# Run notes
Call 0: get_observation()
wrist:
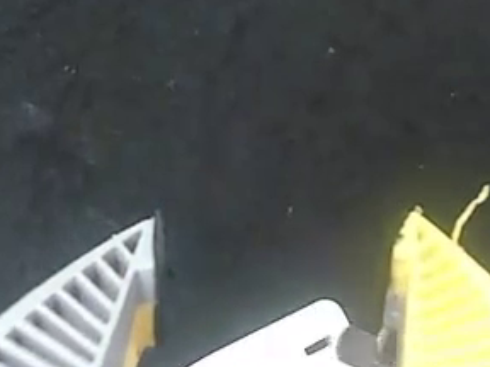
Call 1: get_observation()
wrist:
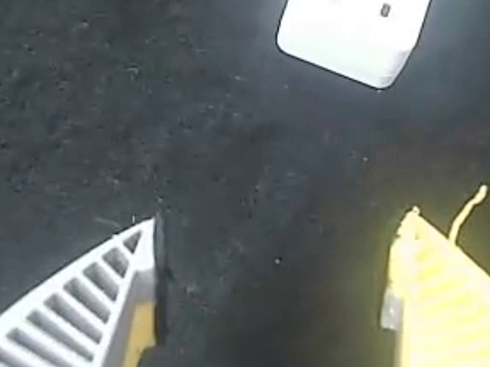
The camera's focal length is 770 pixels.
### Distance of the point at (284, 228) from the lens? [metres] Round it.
0.17 metres

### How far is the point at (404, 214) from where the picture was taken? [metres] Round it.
0.18 metres

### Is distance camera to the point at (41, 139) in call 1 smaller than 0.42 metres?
yes

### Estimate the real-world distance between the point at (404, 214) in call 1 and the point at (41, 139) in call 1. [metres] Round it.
0.08 metres

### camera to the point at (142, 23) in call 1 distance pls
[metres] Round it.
0.19 metres

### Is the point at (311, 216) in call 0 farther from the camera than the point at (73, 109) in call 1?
yes

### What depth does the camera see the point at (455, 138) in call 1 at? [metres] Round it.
0.19 metres

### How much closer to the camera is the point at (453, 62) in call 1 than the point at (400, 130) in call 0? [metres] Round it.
0.04 metres

